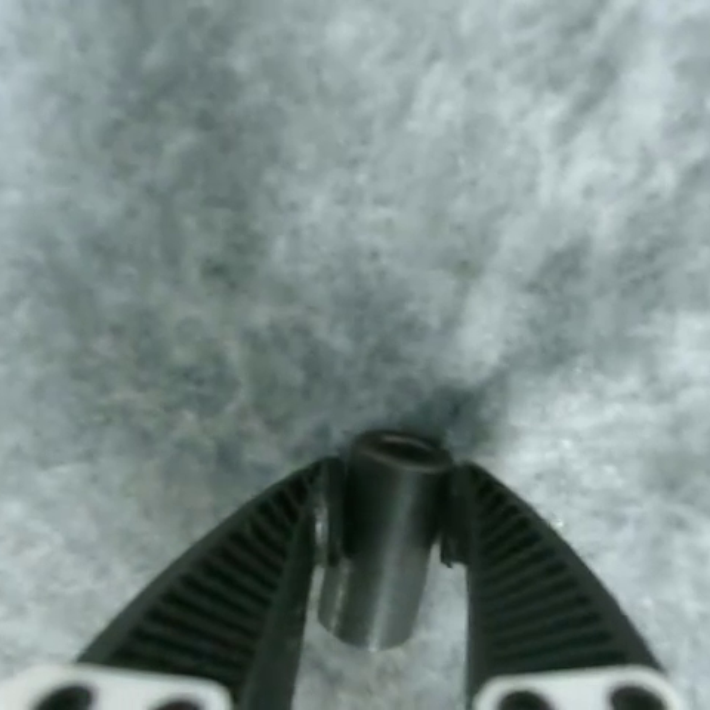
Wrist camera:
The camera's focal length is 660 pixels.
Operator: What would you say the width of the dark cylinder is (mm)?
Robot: Around 15 millimeters.
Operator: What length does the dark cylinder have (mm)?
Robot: Around 37 millimeters.
